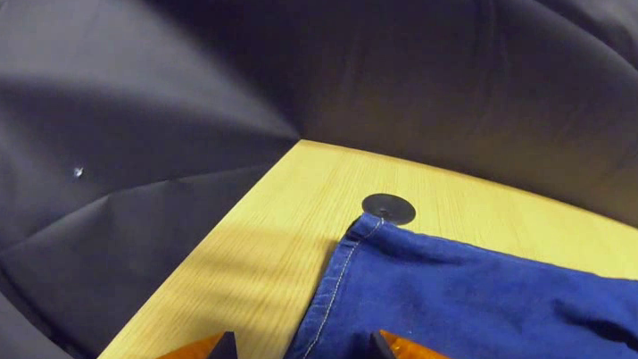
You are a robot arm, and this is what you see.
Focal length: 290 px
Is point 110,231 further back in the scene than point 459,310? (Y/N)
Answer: Y
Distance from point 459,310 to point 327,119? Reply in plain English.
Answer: Roughly 0.303m.
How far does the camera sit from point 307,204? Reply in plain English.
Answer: Point 307,204 sits about 0.282m away.
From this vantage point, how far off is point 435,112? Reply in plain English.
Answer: About 0.318m from the camera.
